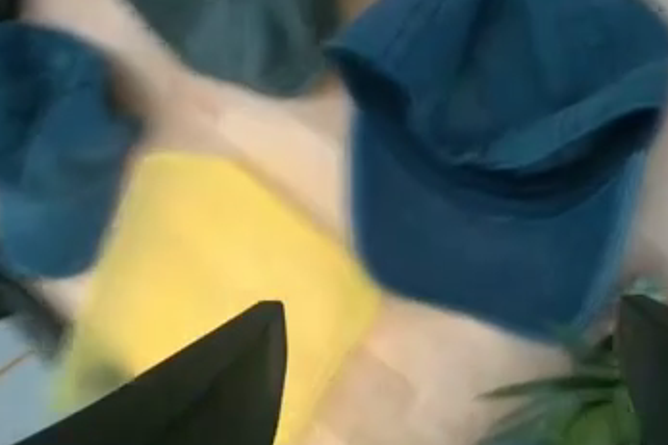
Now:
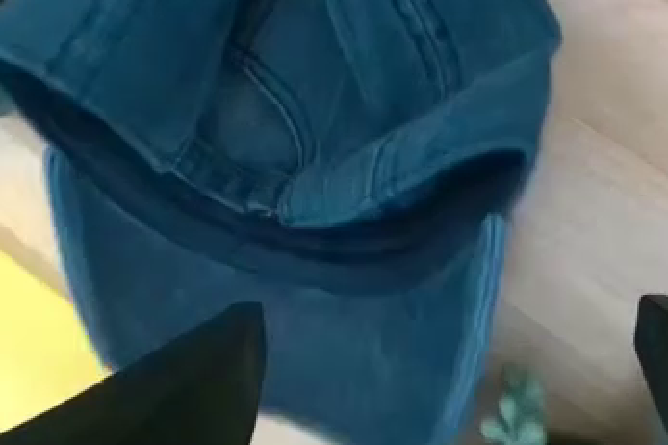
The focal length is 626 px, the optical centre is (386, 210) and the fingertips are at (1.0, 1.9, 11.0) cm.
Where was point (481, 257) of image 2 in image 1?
[626, 179]
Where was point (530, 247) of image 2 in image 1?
[653, 192]
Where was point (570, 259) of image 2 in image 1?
out of view
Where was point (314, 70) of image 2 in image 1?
[516, 71]
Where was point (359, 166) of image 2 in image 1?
[546, 129]
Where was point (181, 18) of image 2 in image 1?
[445, 35]
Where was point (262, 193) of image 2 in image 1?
[474, 150]
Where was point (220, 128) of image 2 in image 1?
[448, 108]
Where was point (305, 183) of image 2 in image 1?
[504, 142]
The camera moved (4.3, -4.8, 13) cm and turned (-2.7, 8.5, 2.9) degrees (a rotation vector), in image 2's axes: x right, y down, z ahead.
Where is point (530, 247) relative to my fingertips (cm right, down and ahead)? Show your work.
In image 1: (653, 192)
Lens distortion: small
Without the rotation = (653, 192) rotated by (2.7, -8.5, -2.9) degrees = (548, 153)
Parallax in y = 153 - 247 = -94 px
Pixels from centre = 153 - 210 = -57 px
Depth = (focal length × move down - pixels from centre × move ahead) / parallax = (626 × (-4.8) - (-57) × 13) / (-94) = (-3004.8 - (-741)) / (-94) = -2263.8 / (-94) = 24.1 cm
Right of the camera = (x - centre x) × depth / focal length = (530 - 386) × 24.1 / 626 = 5.5 cm
Down from the camera = (y - centre y) × depth / focal length = (247 - 210) × 24.1 / 626 = 1.4 cm
Offset = (right, down, depth) - fingertips = (5.5, 1.4, 24.1) - (1.0, 1.9, 11.0) = (4.5, -0.5, 13.1) cm
Between the fingers? no
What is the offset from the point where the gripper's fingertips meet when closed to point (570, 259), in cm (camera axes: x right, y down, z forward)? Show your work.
In image 1: out of view, so can't triangulate
Depth by eye ≈ 23.5 cm
Right of the camera = (x - centre x) × depth / focal length = (570 - 386) × 23.5 / 626 = 6.9 cm
Down from the camera = (y - centre y) × depth / focal length = (259 - 210) × 23.5 / 626 = 1.8 cm
Offset = (right, down, depth) - fingertips = (6.9, 1.8, 23.5) - (1.0, 1.9, 11.0) = (5.9, -0.1, 12.5) cm
Between the fingers? no
